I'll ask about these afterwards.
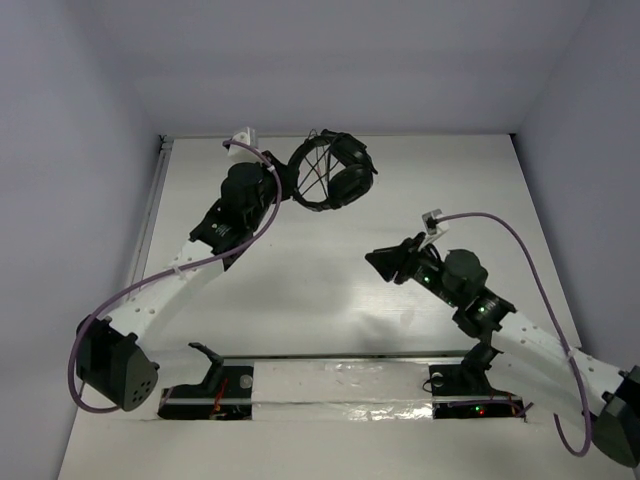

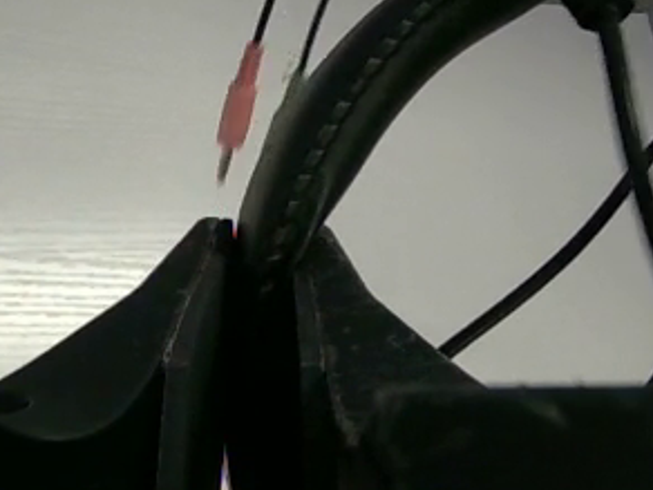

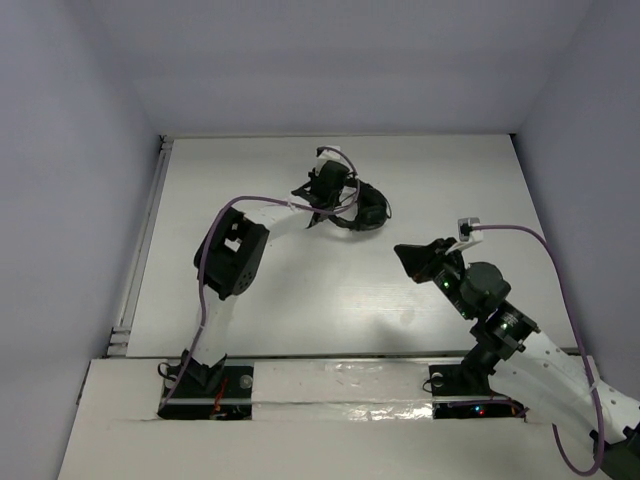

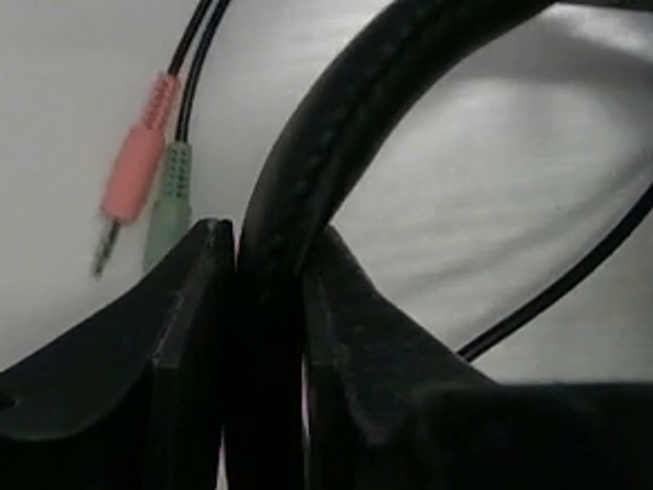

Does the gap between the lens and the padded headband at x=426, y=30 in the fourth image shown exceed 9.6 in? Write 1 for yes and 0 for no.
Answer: 0
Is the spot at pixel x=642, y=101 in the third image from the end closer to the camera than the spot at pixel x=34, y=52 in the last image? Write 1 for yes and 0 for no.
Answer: 0
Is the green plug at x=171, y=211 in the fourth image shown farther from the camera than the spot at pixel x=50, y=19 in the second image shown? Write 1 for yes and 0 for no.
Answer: 0
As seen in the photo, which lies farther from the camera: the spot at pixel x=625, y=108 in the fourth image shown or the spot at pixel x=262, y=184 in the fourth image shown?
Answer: The spot at pixel x=625, y=108 in the fourth image shown
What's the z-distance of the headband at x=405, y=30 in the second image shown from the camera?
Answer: Approximately 5.1 in
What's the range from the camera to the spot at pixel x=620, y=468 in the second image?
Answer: Approximately 1.3 in
